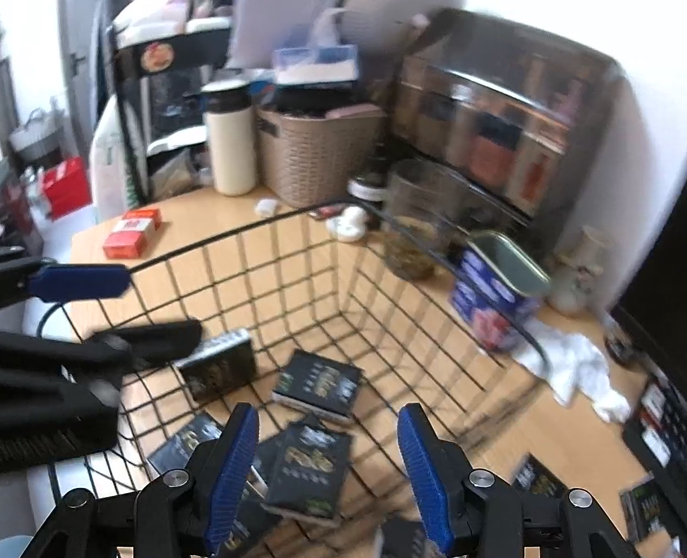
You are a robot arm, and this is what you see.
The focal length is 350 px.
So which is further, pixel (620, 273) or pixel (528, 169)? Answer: pixel (620, 273)
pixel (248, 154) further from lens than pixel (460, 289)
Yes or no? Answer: yes
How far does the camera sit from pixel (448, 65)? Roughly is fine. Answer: 353 mm
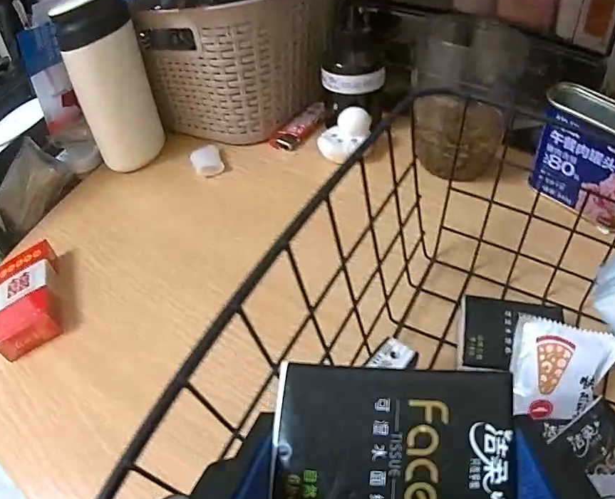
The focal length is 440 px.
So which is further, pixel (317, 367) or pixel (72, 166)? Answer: pixel (72, 166)
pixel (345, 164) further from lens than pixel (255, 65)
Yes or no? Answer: no
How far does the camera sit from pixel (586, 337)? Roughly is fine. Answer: 182 mm
